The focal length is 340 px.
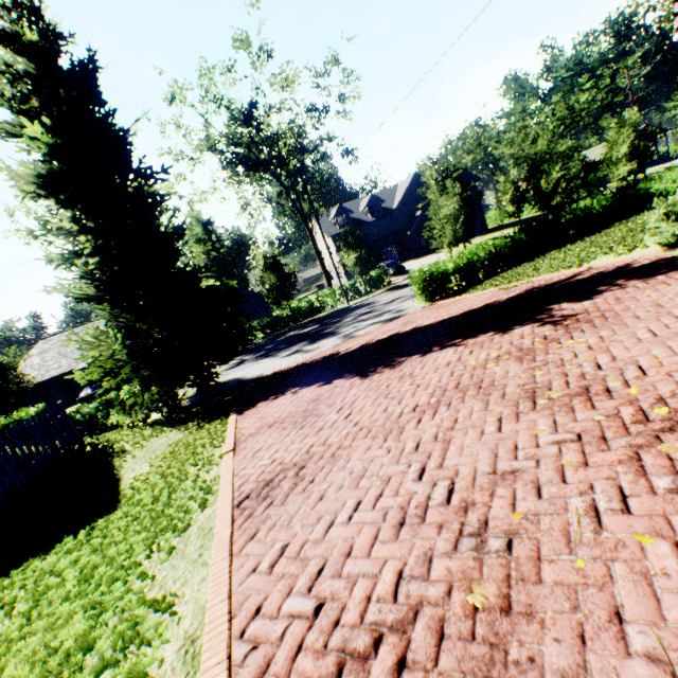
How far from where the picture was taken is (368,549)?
2.62 m

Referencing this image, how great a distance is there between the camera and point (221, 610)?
99.3 inches

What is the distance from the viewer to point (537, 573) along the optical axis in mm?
1975

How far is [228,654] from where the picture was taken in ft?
7.14

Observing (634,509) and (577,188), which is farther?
(577,188)

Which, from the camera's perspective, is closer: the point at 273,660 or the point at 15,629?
the point at 273,660

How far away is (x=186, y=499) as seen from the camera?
4.62 metres

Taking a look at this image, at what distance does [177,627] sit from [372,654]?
5.43 feet

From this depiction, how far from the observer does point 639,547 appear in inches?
75.1

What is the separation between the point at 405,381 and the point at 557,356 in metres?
2.29

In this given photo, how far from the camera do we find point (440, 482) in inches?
120

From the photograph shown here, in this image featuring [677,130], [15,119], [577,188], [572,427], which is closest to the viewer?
[572,427]

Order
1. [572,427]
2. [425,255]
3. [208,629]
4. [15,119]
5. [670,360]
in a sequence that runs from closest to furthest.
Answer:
1. [208,629]
2. [572,427]
3. [670,360]
4. [15,119]
5. [425,255]

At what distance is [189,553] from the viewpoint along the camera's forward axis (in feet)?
11.3

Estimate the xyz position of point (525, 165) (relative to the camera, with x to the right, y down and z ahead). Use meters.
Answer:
(12.28, -11.38, 22.27)

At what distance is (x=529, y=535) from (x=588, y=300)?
572 centimetres

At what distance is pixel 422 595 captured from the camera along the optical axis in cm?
211

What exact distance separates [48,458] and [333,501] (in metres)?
8.22

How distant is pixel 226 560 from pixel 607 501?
3.04 metres

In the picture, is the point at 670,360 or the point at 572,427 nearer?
the point at 572,427

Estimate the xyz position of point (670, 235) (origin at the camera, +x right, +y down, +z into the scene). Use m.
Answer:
(6.91, -2.16, 7.07)

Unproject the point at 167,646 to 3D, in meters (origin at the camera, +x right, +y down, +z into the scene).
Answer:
(-1.24, 2.24, 2.46)

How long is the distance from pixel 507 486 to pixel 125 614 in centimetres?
341
